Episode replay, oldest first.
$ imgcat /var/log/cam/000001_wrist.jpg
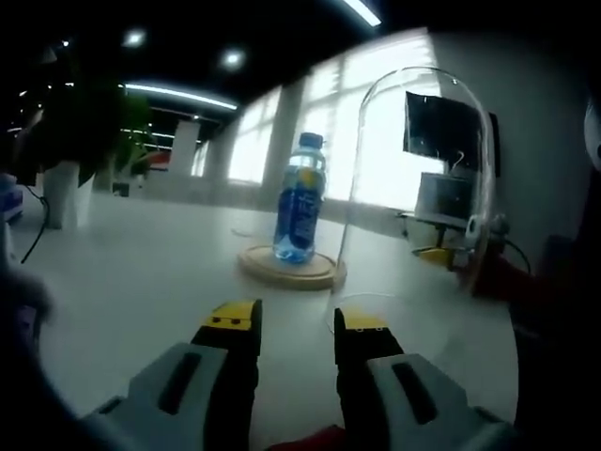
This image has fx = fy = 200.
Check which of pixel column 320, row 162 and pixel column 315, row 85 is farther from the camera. pixel column 315, row 85
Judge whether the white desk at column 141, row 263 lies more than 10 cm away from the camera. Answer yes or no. yes
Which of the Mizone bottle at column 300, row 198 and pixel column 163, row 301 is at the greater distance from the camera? Mizone bottle at column 300, row 198
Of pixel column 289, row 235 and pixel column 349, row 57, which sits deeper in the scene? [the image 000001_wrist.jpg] pixel column 349, row 57
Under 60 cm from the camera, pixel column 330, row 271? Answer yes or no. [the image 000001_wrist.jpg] yes
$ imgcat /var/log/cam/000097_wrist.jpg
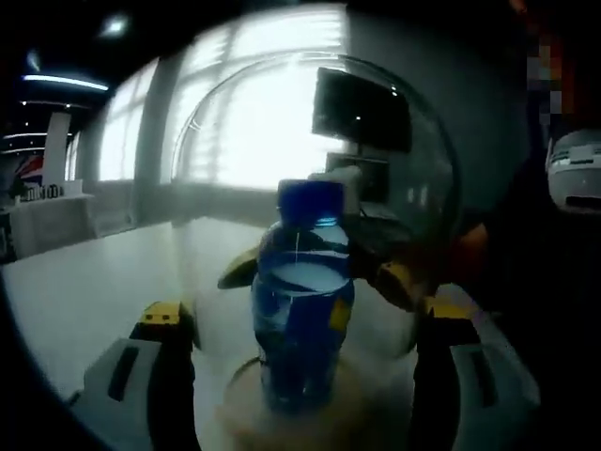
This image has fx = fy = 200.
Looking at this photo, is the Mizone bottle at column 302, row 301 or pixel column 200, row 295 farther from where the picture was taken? pixel column 200, row 295
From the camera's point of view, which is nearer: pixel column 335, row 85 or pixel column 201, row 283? pixel column 201, row 283
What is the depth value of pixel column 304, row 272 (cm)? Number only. 9.9
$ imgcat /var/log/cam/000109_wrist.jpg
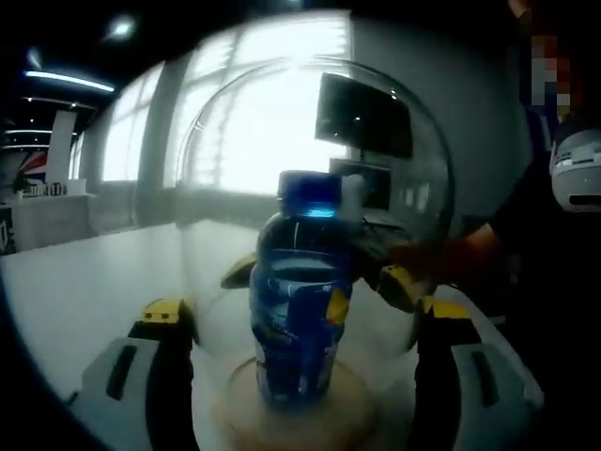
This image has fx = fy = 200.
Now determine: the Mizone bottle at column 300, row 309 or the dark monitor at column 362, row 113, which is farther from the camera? dark monitor
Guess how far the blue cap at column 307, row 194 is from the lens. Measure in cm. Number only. 10.3
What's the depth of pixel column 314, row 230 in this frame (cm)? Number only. 10.2
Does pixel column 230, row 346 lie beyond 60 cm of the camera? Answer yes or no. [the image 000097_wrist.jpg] no
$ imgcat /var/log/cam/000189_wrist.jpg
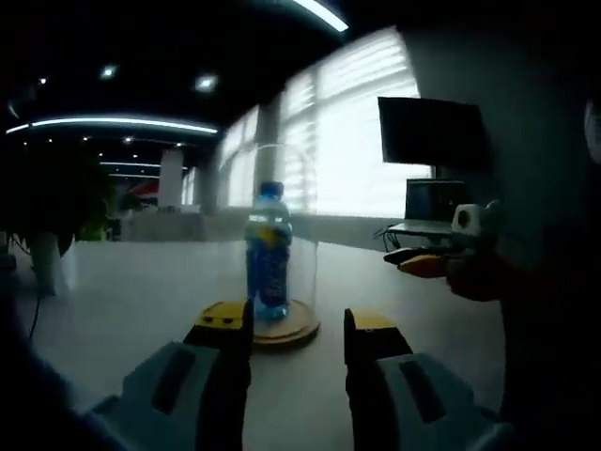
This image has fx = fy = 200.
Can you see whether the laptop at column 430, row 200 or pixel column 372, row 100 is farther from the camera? pixel column 372, row 100
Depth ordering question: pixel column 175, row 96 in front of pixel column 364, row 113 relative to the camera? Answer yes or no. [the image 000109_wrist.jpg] no
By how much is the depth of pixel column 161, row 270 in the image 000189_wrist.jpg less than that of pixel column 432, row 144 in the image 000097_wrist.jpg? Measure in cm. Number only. 49.6
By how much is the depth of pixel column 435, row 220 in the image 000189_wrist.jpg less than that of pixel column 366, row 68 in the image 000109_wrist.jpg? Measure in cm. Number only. 24.4
